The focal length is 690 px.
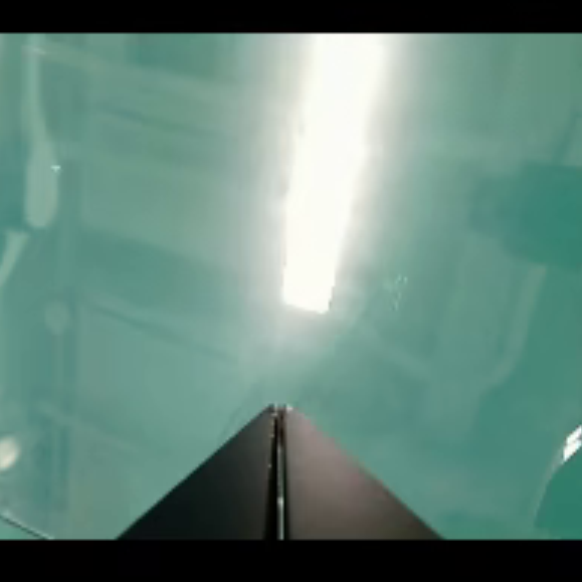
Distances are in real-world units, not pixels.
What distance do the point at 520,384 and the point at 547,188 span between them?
82 millimetres

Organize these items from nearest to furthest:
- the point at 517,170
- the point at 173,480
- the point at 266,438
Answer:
the point at 266,438 → the point at 517,170 → the point at 173,480

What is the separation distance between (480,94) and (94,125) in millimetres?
177

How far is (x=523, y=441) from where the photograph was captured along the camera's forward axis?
0.993 ft

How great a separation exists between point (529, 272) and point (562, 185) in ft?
0.116

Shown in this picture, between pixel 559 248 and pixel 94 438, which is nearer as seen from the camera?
pixel 559 248

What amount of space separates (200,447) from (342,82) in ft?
0.662

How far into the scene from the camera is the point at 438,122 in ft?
0.903

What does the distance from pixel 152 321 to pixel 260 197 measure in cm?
9.3

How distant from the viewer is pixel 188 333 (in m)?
0.350

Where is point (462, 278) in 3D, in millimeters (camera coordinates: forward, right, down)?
(291, 70, -5)

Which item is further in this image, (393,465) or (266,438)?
(393,465)

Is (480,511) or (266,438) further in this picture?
(480,511)

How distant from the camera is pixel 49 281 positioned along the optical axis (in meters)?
0.374

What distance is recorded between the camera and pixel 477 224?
0.926 ft

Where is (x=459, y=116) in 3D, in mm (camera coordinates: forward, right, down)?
(272, 64, -66)

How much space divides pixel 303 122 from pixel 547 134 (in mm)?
95

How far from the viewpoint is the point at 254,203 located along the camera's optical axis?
314 mm

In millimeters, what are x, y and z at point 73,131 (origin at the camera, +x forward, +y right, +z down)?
(338, -107, -79)

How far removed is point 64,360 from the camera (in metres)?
0.388

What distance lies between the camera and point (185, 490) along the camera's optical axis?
0.121 metres

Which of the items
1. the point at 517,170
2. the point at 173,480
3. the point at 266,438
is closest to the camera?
the point at 266,438

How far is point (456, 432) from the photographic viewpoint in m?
0.313
